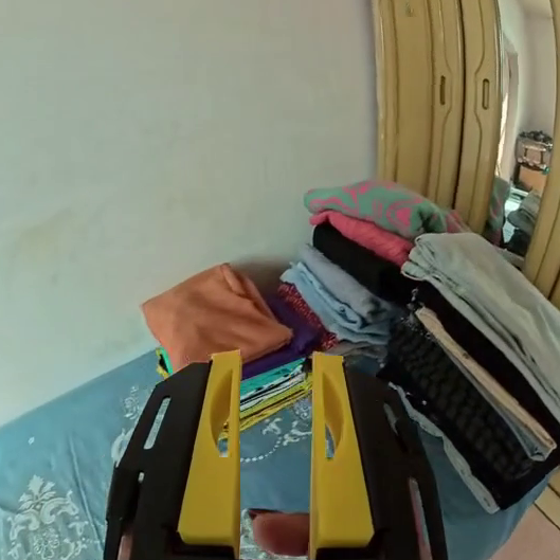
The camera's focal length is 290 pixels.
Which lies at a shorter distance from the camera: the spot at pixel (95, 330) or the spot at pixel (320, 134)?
spot at pixel (95, 330)
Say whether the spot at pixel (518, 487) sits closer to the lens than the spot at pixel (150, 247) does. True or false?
true
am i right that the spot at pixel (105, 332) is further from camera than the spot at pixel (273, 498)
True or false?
true
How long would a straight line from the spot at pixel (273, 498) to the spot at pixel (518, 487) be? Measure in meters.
0.591
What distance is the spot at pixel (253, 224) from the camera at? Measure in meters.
1.221
